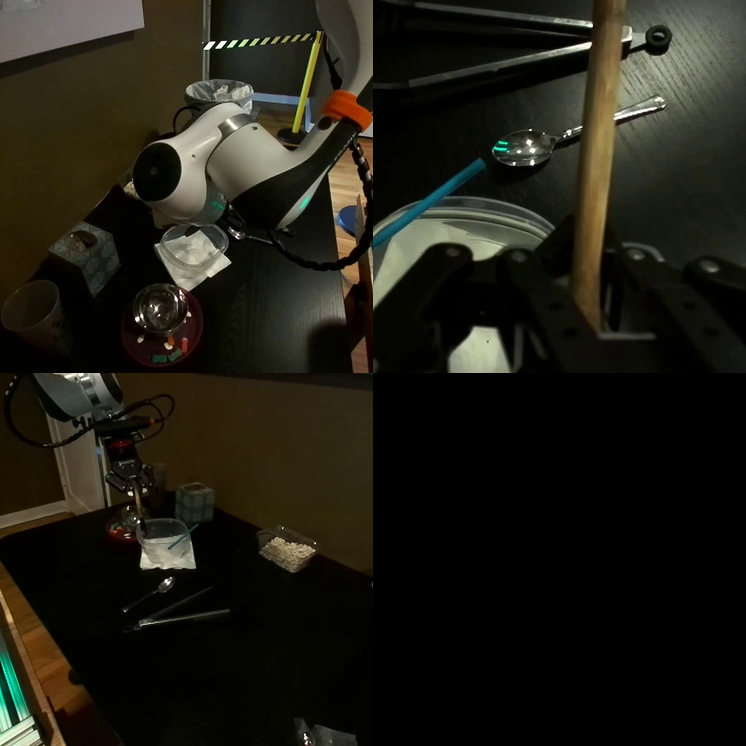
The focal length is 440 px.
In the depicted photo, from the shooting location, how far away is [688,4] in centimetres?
45.6

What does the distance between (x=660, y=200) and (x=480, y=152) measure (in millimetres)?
162

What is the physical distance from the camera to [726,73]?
1.402ft

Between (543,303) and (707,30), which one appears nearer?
(543,303)

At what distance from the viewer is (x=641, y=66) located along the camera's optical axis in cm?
43.2

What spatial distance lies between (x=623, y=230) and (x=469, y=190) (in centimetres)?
13.7

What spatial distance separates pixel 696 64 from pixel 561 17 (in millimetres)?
139

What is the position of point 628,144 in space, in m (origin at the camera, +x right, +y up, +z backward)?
(0.059, 0.037, -0.403)

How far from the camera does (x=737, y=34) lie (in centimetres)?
44.3

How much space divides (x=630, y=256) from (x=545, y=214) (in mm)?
254

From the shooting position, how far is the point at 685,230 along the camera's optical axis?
375 millimetres

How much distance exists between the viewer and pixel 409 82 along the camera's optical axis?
0.40 meters

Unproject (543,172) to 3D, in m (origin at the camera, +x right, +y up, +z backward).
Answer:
(-0.015, 0.013, -0.394)

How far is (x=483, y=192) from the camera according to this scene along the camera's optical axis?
38.8cm

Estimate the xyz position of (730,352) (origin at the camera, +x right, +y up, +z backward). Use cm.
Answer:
(3.0, -3.0, -8.3)

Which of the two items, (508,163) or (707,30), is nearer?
(508,163)

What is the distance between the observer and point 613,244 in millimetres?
136

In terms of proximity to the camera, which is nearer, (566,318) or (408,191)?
(566,318)

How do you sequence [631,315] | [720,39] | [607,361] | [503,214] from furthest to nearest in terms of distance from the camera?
[720,39]
[503,214]
[631,315]
[607,361]

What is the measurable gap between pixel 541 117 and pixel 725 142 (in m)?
0.16

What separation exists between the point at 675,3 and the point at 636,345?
1.419 feet

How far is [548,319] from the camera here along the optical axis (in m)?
0.09

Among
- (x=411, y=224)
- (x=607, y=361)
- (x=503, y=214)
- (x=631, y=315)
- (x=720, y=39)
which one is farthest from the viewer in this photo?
(x=720, y=39)
